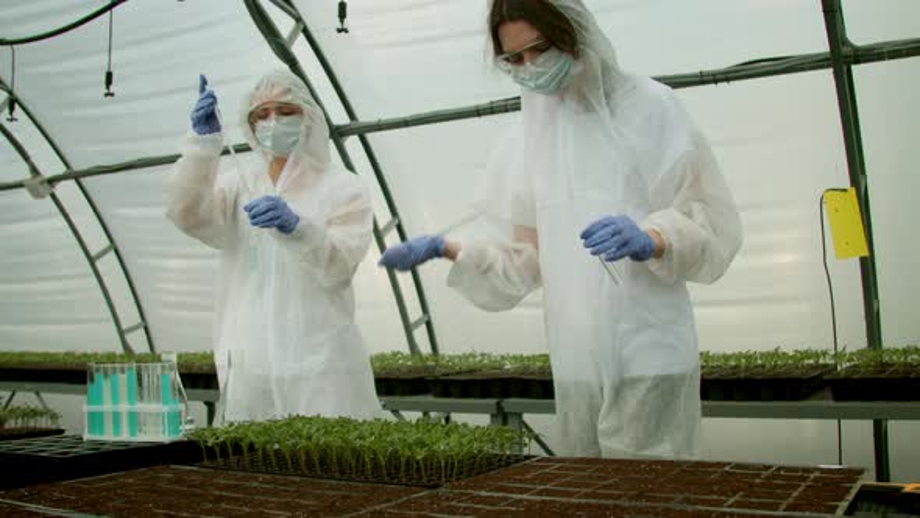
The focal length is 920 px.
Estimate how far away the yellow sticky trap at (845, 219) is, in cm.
332.2
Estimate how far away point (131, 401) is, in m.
2.17
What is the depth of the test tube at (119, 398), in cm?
219.4
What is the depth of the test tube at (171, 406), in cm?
214.1
